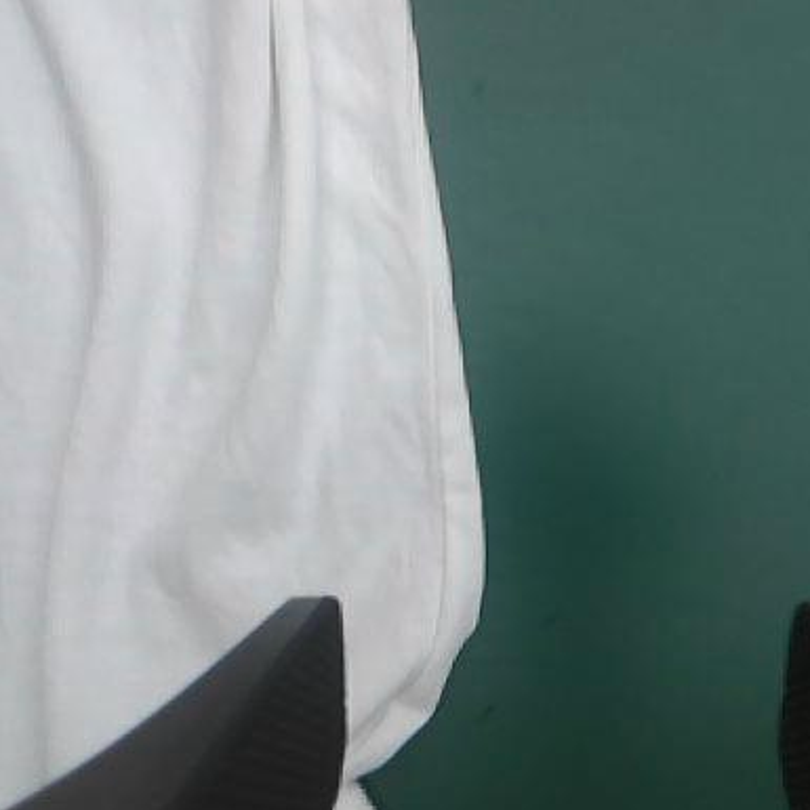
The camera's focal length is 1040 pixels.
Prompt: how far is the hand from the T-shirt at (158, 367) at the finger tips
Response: 193 mm

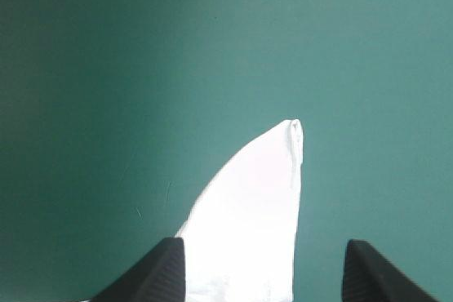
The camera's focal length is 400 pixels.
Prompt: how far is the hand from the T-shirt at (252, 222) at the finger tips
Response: 231 mm

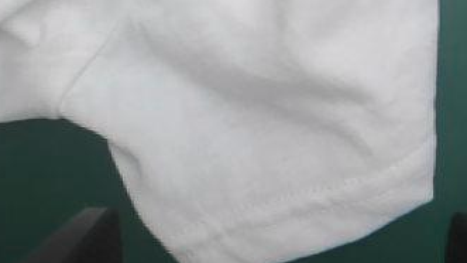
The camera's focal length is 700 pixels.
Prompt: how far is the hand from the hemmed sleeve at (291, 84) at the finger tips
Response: 87 mm

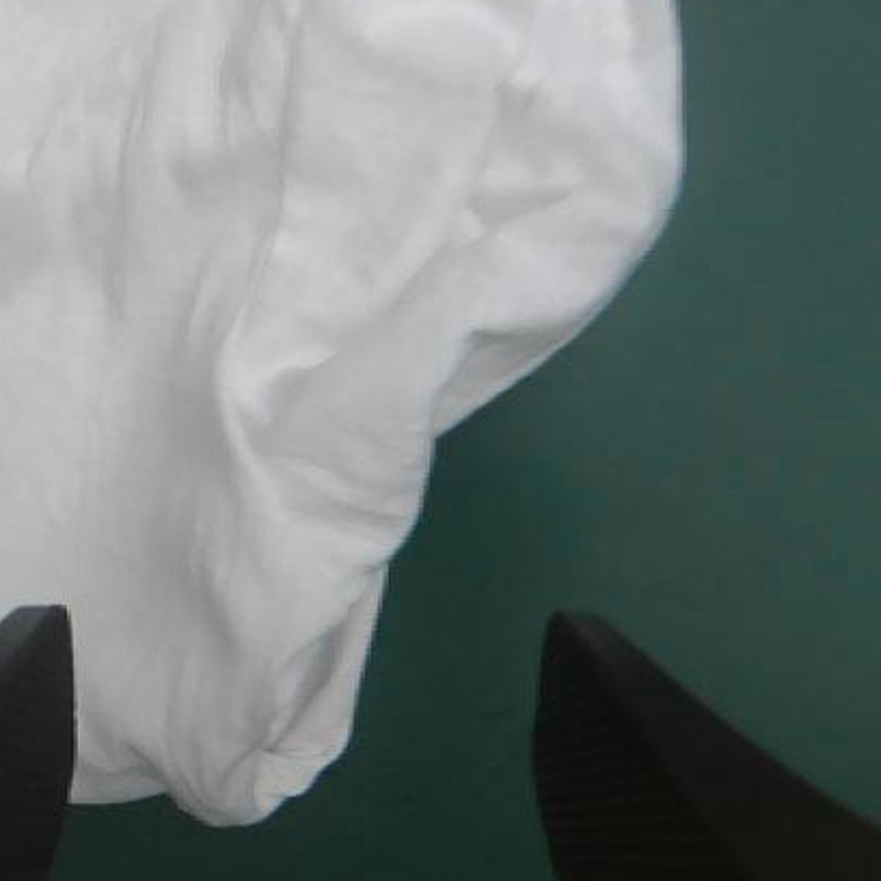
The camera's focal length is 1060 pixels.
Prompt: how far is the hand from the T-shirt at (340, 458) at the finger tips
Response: 126 mm

